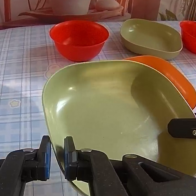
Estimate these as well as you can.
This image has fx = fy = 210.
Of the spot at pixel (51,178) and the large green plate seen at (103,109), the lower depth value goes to the large green plate seen at (103,109).
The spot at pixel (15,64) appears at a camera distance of 16 inches.
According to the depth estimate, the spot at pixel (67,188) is 9 inches from the camera.
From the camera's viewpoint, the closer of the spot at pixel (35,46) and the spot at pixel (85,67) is the spot at pixel (85,67).
